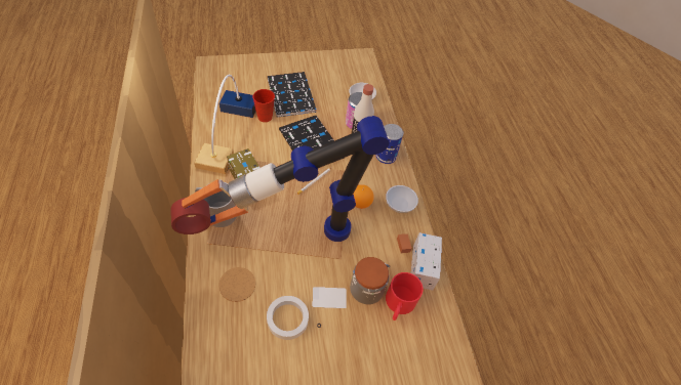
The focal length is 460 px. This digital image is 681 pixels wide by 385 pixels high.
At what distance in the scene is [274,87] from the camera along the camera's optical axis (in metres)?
1.610

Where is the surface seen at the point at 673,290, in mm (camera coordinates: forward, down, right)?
(2312, 465, 1580)

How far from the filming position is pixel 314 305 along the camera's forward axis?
1.167 metres

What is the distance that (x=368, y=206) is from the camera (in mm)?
1334

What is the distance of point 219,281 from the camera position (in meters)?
1.177

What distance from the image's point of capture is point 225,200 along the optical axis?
1312 millimetres

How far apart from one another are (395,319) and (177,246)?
914 mm

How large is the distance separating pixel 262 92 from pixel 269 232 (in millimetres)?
495

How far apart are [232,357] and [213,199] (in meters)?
0.445

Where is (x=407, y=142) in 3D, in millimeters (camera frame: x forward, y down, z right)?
(2729, -295, 391)

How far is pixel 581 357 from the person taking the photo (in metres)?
2.074

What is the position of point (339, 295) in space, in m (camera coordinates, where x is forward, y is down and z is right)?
(1.190, 0.265, -0.004)

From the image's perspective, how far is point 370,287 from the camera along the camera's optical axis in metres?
1.102

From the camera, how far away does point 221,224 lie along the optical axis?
126.0cm

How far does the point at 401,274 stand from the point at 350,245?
0.181 meters

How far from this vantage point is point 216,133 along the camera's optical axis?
4.846 ft

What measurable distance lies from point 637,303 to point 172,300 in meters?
2.086

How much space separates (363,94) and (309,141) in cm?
25.0
